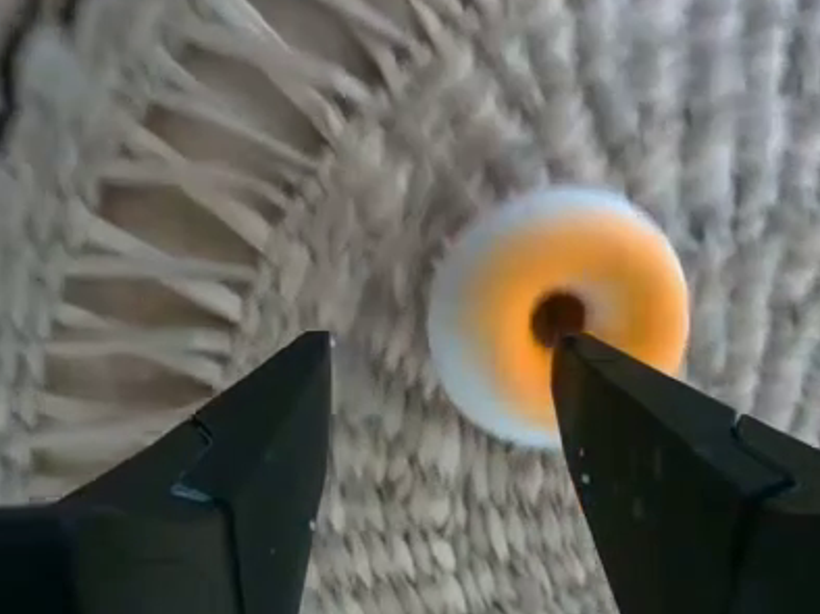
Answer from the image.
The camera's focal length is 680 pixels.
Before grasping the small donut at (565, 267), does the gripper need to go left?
no

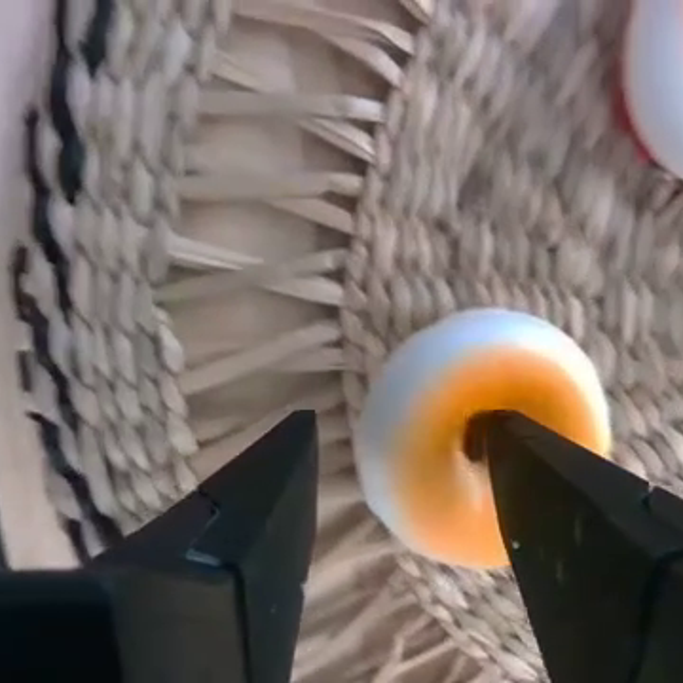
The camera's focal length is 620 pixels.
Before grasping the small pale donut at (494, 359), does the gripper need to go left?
no

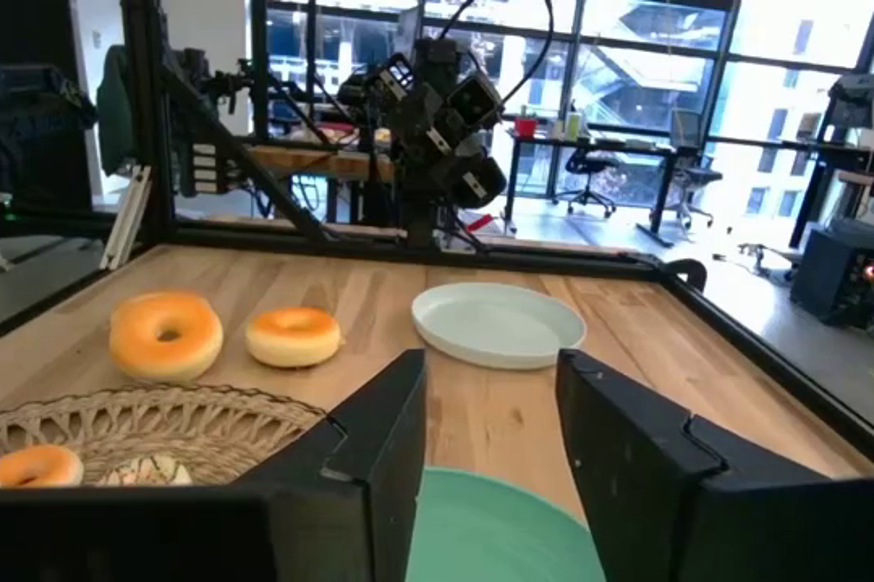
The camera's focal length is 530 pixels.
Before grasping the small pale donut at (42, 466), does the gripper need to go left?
yes

